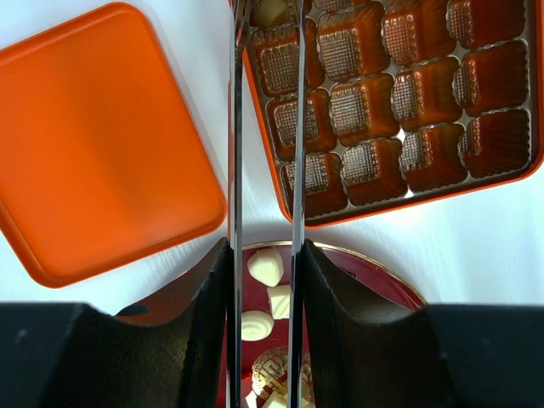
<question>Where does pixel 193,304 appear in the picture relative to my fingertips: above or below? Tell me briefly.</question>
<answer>Pixel 193,304 appears below the fingertips in the picture.</answer>
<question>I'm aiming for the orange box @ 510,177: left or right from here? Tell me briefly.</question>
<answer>Relative to my fingers, the orange box @ 510,177 is on my right.</answer>
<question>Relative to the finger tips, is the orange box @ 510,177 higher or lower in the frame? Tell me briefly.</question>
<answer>In the frame, the orange box @ 510,177 appears higher than the finger tips.</answer>
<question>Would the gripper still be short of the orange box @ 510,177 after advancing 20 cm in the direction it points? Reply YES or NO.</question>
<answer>NO</answer>
